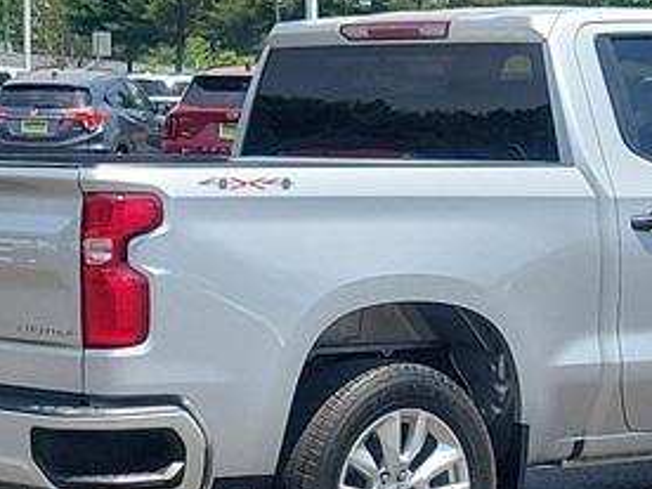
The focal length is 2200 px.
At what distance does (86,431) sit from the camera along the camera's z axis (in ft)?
20.4

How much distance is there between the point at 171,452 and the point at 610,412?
1697 mm

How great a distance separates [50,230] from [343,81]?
6.70 ft

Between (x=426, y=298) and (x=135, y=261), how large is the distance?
1025mm

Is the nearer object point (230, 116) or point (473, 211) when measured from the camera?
point (473, 211)

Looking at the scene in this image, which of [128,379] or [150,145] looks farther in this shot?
[150,145]

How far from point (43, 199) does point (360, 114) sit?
1.92 meters

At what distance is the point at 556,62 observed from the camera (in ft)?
24.4

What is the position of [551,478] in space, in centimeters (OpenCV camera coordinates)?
(99, 103, 966)

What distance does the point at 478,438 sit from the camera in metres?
6.91

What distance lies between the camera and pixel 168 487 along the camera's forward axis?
20.8 ft

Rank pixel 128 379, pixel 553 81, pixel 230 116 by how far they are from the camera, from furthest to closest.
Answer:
pixel 230 116
pixel 553 81
pixel 128 379

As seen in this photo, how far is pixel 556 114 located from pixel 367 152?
2.79ft

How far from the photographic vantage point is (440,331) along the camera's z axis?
7.08 metres

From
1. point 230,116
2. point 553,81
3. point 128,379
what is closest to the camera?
point 128,379

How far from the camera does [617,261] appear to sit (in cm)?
728

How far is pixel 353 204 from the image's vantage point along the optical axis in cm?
670

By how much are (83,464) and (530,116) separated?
83.4 inches

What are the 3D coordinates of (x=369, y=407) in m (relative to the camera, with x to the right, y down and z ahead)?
(0.13, 0.49, 6.66)

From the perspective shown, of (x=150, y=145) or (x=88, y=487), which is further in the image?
(x=150, y=145)

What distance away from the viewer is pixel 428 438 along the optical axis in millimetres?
6861

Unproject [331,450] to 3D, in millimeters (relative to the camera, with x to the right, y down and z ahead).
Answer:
(18, 612, 6554)

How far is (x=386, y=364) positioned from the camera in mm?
6862
